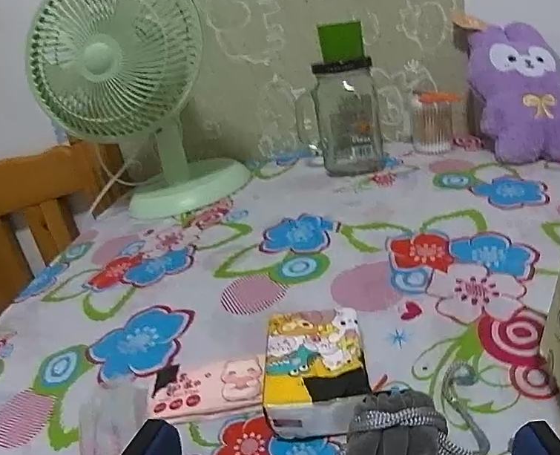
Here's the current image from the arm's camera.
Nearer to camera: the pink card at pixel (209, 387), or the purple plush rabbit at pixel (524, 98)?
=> The pink card is closest.
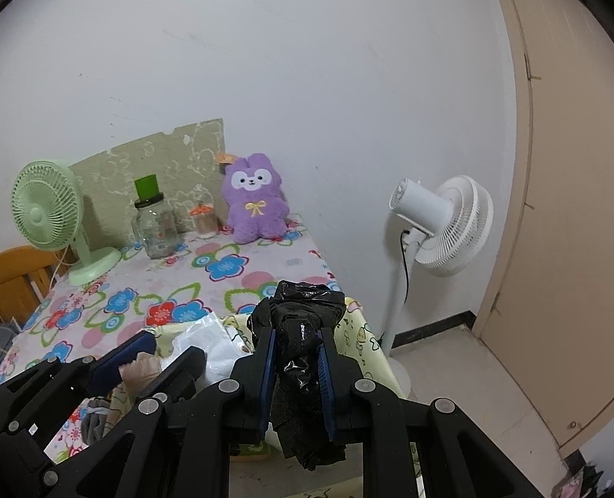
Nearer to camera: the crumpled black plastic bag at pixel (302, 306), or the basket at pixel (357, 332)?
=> The crumpled black plastic bag is closest.
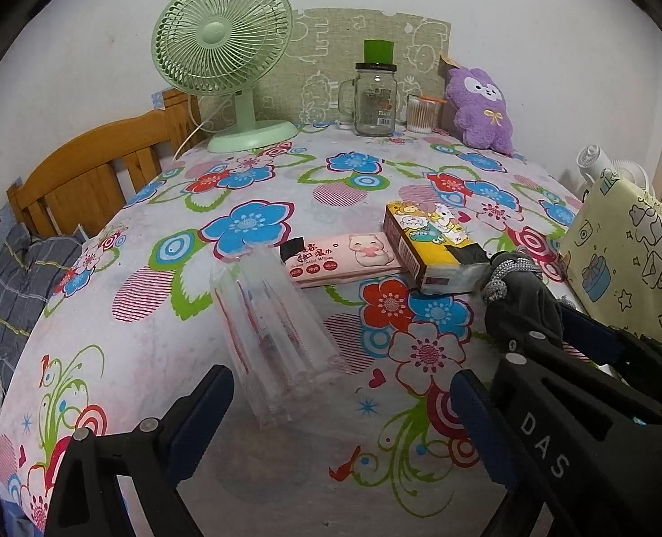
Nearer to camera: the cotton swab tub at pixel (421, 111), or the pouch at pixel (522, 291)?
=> The pouch is closest.
